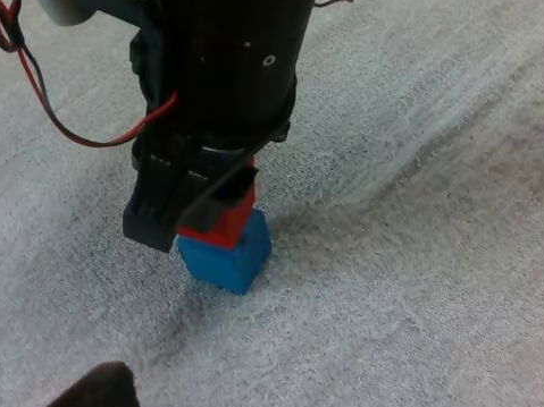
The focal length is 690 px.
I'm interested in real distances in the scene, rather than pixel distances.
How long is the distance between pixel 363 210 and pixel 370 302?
6.9 centimetres

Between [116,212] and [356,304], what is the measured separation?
180 mm

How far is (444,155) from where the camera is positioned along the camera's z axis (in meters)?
0.48

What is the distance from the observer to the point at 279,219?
46.6cm

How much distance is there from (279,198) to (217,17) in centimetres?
23.9

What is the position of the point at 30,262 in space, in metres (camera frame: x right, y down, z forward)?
(-0.159, 0.039, 0.472)

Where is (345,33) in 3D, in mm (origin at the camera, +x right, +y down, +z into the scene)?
(61, -142, 571)

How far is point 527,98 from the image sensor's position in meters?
0.50

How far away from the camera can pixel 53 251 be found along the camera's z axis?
1.557ft

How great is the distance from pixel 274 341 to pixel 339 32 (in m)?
0.28

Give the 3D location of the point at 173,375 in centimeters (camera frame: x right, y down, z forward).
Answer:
(-5.7, 10.0, 41.0)

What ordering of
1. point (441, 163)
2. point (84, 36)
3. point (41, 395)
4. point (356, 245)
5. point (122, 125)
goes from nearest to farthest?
point (41, 395)
point (356, 245)
point (441, 163)
point (122, 125)
point (84, 36)

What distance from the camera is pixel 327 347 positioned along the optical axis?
0.41 meters

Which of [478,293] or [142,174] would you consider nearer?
[142,174]

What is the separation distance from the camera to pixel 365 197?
1.535 feet

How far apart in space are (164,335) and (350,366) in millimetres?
114

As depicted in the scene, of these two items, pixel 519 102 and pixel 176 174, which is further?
pixel 519 102

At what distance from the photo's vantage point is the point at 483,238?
0.44 metres

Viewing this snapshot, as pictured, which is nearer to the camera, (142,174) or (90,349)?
(142,174)

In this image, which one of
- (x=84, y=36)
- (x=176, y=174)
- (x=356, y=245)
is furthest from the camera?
(x=84, y=36)

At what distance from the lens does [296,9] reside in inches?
9.94

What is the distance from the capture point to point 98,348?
42.7 centimetres

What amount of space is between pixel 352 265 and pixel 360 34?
0.22 metres
